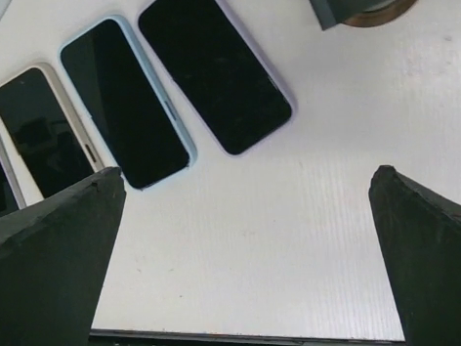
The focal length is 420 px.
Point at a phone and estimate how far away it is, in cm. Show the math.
Position in the image: (192, 35)
Edges: (180, 88), (246, 40)
Size in the image = √((246 - 180)² + (88 - 40)²) = 82 px
Real size ≈ 7.1 cm
Depth = focal length · real size / size in the image = 420 · 7.1 / 82 = 36.4 cm
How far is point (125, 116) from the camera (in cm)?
37.8
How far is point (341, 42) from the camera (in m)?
0.334
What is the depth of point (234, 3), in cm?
34.6
